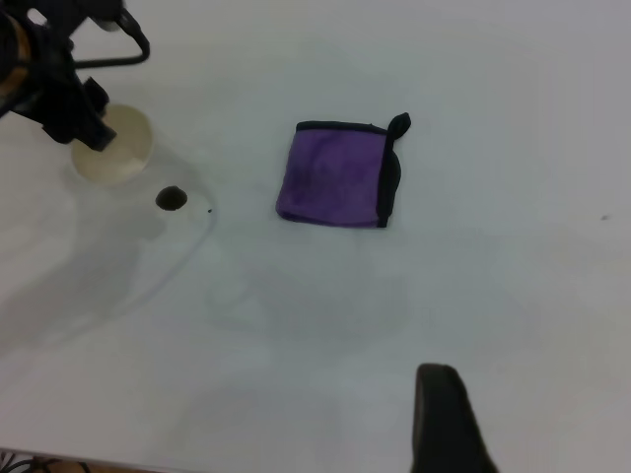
If the camera turned toward the stain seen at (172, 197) and badly overshot, from which edge of the view would the stain leave, left or right?
Answer:
right
Suppose the image is cut down the middle and the two halves trade places. Would the stain then sit in the right-hand half?
Answer:
yes
